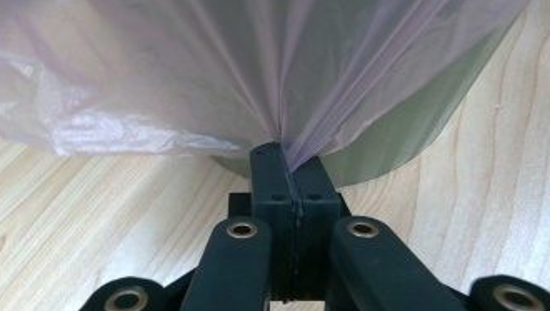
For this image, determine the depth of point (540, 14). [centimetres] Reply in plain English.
Relative to the camera, point (540, 14) sits at a depth of 23 cm.
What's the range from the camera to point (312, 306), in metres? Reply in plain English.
Along the camera's viewing axis, point (312, 306) is 0.15 m out.
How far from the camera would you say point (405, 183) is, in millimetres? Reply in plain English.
From where the picture was taken, point (405, 183) is about 177 mm away.
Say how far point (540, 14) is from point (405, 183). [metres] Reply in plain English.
The 3D distance between point (540, 14) and point (405, 183) comes to 0.15 m.
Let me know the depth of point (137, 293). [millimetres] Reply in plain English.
Point (137, 293) sits 59 mm from the camera.
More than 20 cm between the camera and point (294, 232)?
no
